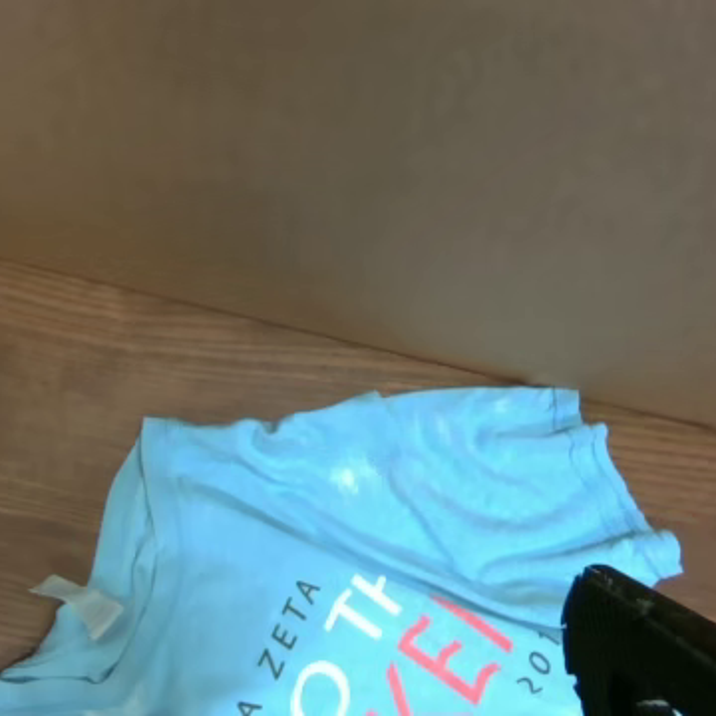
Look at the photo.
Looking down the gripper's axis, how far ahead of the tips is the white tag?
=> 0.199 metres
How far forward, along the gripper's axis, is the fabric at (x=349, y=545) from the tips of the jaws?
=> 0.244 metres
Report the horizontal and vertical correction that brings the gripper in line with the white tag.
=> left by 0.097 metres / down by 0.220 metres
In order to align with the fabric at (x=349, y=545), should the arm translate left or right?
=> right
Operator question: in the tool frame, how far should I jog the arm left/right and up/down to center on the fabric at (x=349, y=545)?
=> right by 0.053 metres / down by 0.213 metres
